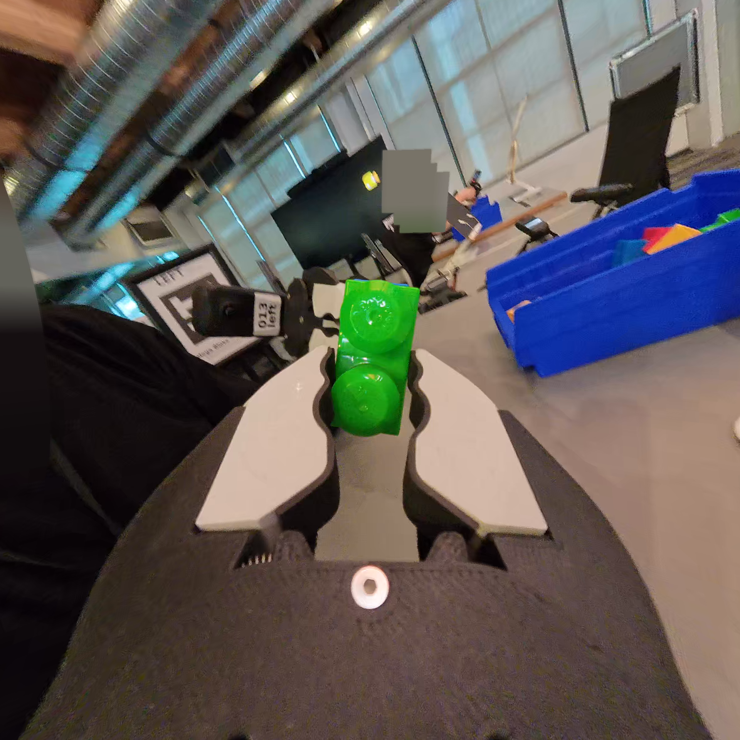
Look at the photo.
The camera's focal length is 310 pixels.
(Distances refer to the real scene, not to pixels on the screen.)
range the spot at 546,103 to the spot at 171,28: 4.1 m
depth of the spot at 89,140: 2.7 m
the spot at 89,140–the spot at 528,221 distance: 3.7 m
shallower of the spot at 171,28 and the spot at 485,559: The spot at 485,559
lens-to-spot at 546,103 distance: 3.9 m
